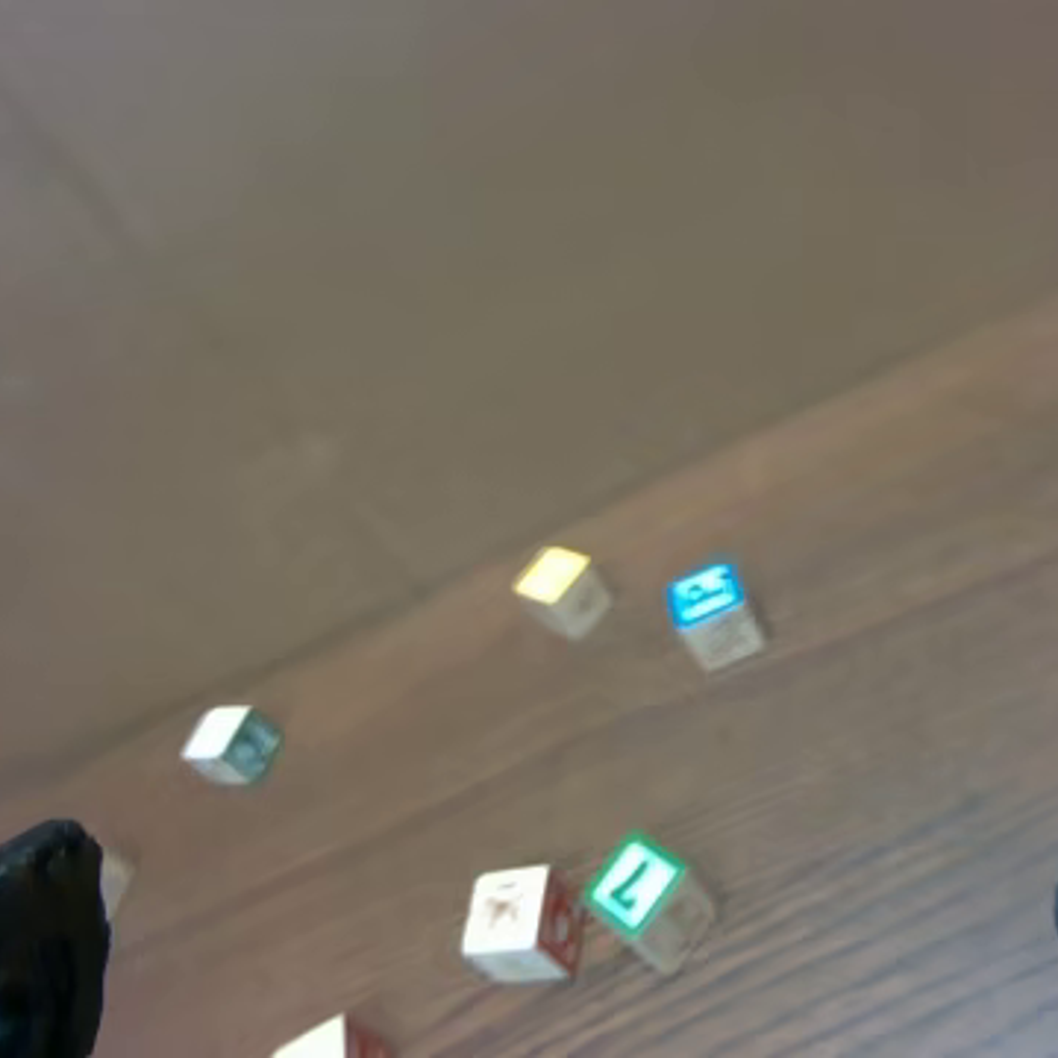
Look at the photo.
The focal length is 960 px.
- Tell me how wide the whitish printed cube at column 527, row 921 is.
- Best guess: 1.7 in.
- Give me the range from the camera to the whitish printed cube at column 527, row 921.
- It's roughly 13.2 in from the lens.
